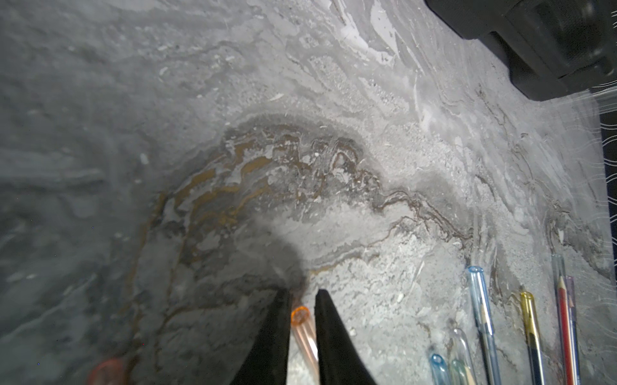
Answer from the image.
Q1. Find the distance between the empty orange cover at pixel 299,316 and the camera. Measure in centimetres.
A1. 10.0

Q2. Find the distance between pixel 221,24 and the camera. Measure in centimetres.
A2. 9.5

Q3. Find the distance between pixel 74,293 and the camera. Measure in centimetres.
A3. 6.6

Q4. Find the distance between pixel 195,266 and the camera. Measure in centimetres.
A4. 8.2

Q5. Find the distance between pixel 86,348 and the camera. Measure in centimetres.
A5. 6.6

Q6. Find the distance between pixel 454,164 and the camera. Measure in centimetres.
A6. 17.5

